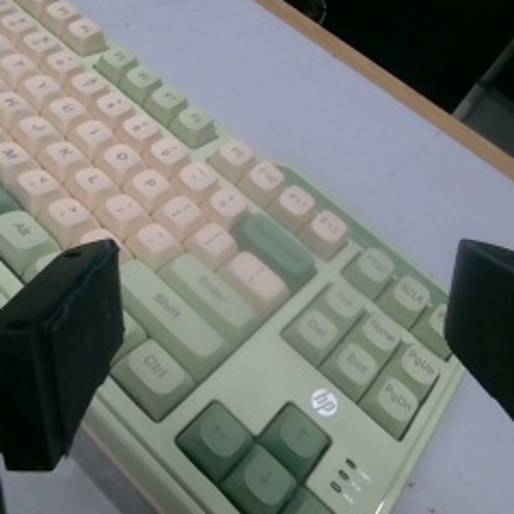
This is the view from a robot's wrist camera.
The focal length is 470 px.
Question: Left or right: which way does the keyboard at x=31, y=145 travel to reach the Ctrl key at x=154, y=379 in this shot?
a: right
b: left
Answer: a: right

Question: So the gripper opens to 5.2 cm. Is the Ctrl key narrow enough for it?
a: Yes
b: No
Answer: a: Yes

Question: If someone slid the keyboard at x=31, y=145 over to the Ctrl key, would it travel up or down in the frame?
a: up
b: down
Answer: b: down

